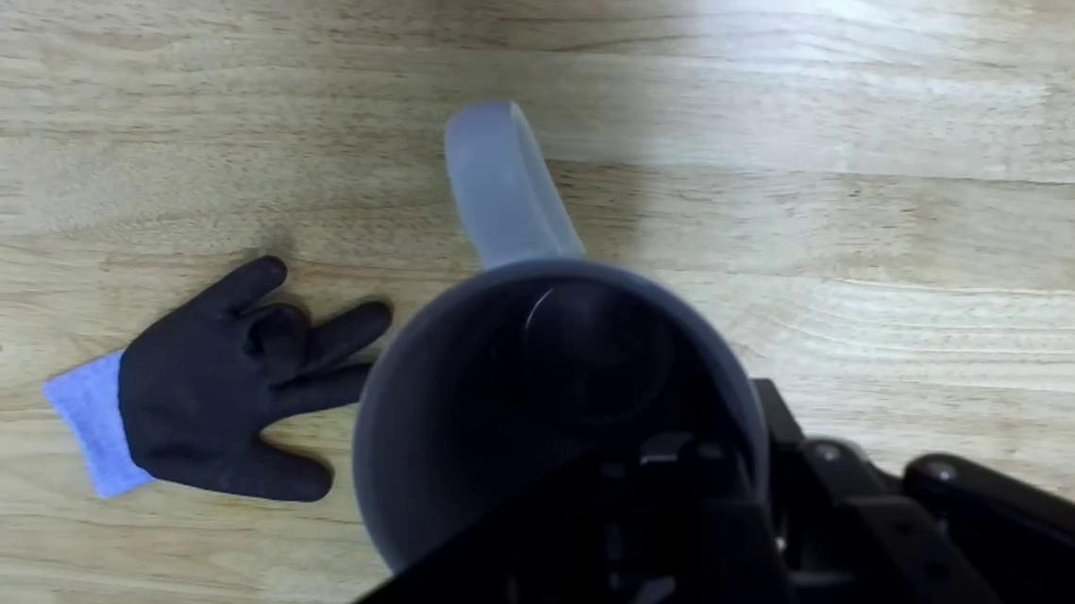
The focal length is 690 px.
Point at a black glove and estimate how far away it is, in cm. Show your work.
Position in the image: (202, 406)
Opposite edges: (135, 338), (329, 409)
Size in the image = √((329 − 135)² + (409 − 338)²) = 207 px
Physical size ≈ 10.6 cm
Depth = focal length × physical size ÷ size in the image = 690 × 10.6 ÷ 207 = 35.3 cm
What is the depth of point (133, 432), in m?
0.366
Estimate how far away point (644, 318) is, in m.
0.248
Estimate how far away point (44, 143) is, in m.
0.355
